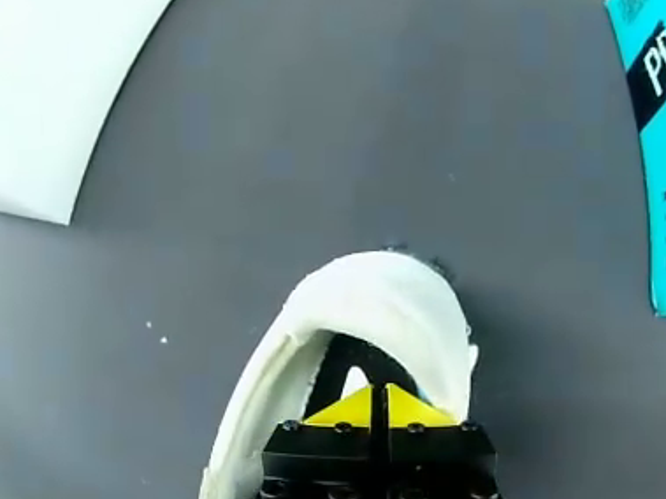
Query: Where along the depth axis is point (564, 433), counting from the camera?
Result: Around 6.2 inches.
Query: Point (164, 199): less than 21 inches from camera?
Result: Yes.
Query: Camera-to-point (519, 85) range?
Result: Around 8.2 inches.
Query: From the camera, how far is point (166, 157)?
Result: Around 9.1 inches.
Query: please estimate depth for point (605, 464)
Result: Around 5.8 inches.
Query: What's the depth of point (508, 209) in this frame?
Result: Around 7.5 inches.
